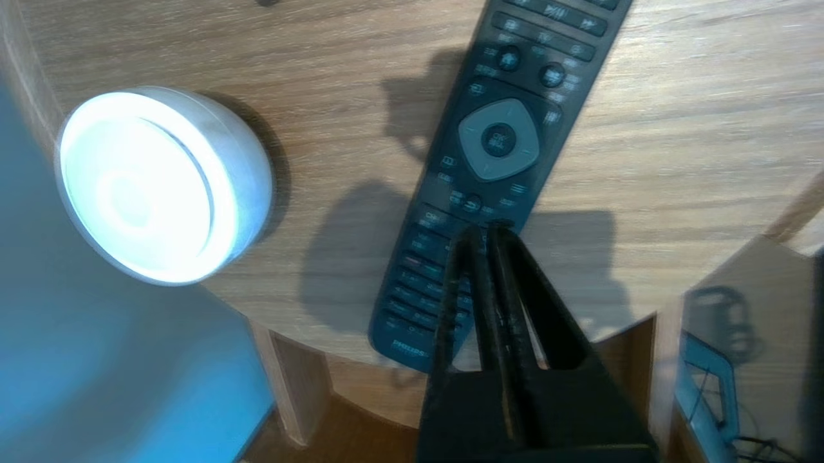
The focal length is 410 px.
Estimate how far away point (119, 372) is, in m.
0.705
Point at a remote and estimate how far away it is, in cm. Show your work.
Position in the image: (495, 138)
Edge pixels: (432, 142), (539, 192)
Apparent size = √((539 − 432)² + (192 − 142)²) = 118 px
True size ≈ 5.0 cm
Depth = focal length × true size ÷ apparent size = 410 × 5.0 ÷ 118 = 17.4 cm
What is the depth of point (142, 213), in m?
0.171
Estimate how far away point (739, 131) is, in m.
0.165
